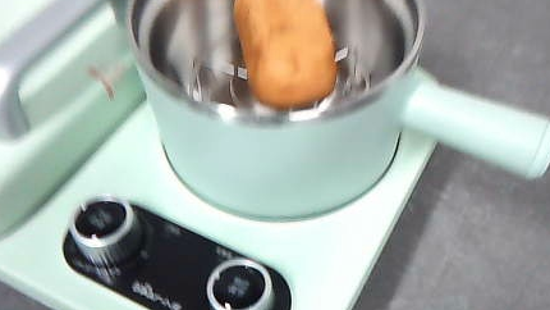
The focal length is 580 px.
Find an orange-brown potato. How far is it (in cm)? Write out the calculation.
Position in the image: (285, 35)
Endpoints: (241, 50), (330, 29)
Size in the image = sqrt((330 - 241)^2 + (50 - 29)^2) = 91 px
True size: about 5.1 cm
Distance from the camera = focal length * true size / size in the image = 580 * 5.1 / 91 = 32.5 cm
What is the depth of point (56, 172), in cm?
33.4
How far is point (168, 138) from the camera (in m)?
0.323
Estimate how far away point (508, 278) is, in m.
0.386
